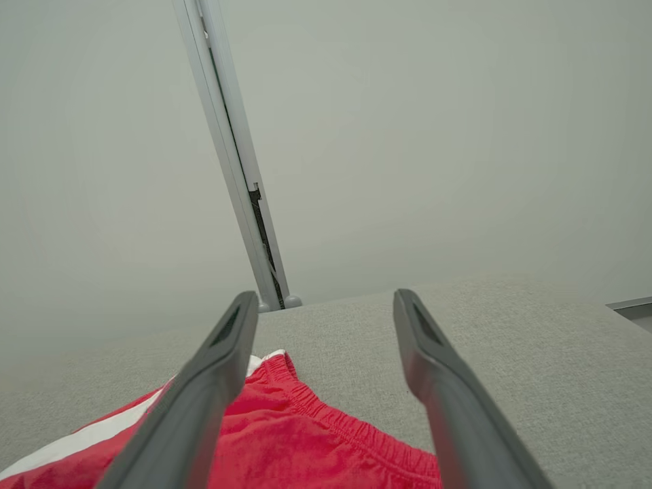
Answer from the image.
Operator: Which one is farther, camera-wise: the point at column 3, row 360 or the point at column 443, row 456?
Robot: point at column 3, row 360
Operator: Which one is farther, camera-wise: the point at column 32, row 348 or the point at column 34, row 434?
Robot: point at column 32, row 348
Operator: Which one is farther, camera-wise: the point at column 87, row 89 or the point at column 196, row 376?
Robot: point at column 87, row 89
Operator: How far back from the lens is the point at column 42, row 419, in mm? A rough figure will do. Leave out the unit.
Robot: 303
